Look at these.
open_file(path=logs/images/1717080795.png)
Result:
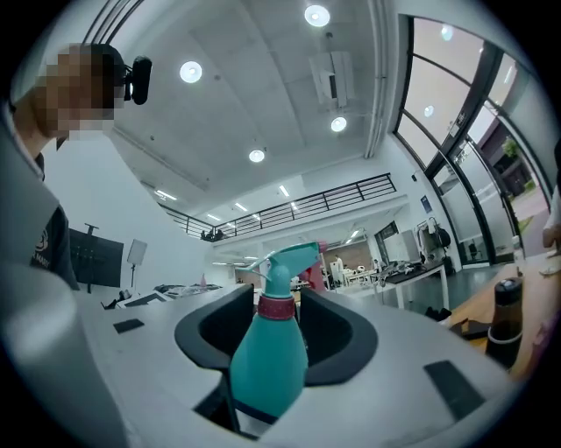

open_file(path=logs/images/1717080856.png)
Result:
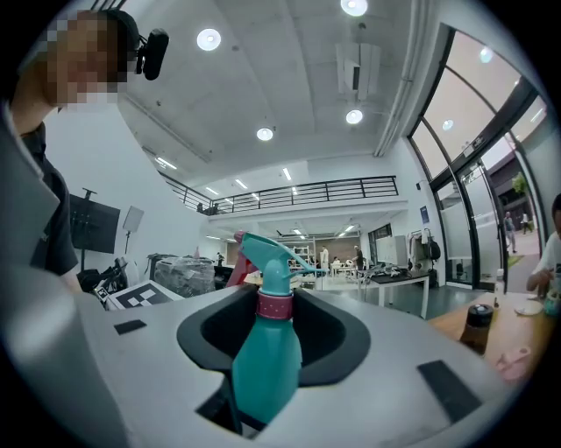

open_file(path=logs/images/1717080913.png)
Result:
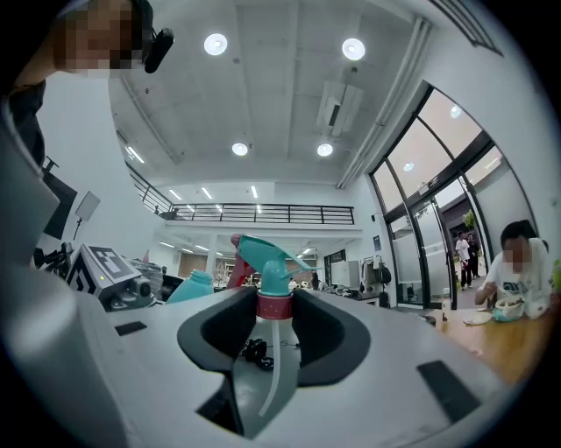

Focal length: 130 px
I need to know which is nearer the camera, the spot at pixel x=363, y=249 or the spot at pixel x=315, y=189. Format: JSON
{"estimate": "spot at pixel x=363, y=249"}
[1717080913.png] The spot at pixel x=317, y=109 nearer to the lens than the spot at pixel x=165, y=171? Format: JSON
{"estimate": true}
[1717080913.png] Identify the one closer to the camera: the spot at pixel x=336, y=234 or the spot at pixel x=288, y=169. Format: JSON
{"estimate": "spot at pixel x=336, y=234"}
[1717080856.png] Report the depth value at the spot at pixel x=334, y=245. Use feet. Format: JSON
{"estimate_ft": 20.9}
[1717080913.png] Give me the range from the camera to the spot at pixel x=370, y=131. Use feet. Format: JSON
{"estimate_ft": 9.5}
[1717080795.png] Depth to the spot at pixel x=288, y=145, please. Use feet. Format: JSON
{"estimate_ft": 13.9}
